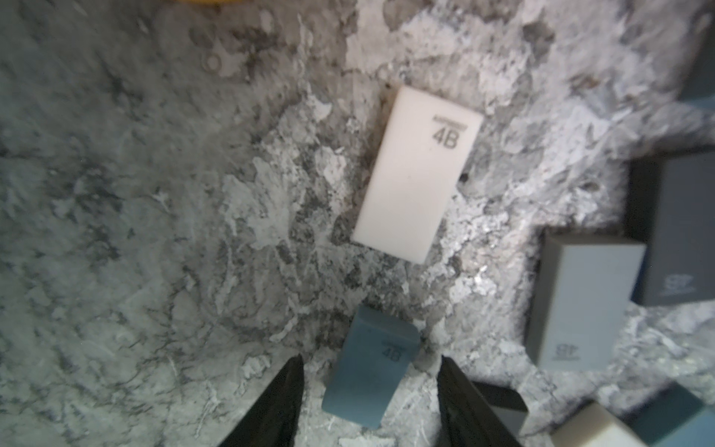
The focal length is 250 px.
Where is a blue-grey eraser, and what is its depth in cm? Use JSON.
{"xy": [381, 346], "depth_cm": 8.9}
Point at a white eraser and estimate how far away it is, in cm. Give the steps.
Position in the image: (430, 132)
Edge pixels: (376, 162), (454, 190)
Size in pixels = √((454 - 376)² + (190 - 162)²) = 83 px
Physical size ≈ 2.4 cm
Depth = focal length · physical size / size in pixels = 250 · 2.4 / 83 = 7.2 cm
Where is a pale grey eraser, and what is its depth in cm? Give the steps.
Position in the image: (589, 266)
Edge pixels: (571, 370), (596, 235)
Size in pixels = √((596 - 571)² + (370 - 235)²) = 137 px
Physical size ≈ 4.5 cm
Depth = focal length · physical size / size in pixels = 250 · 4.5 / 137 = 8.2 cm
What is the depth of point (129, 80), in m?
0.08
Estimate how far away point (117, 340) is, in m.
0.11
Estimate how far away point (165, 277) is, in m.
0.10
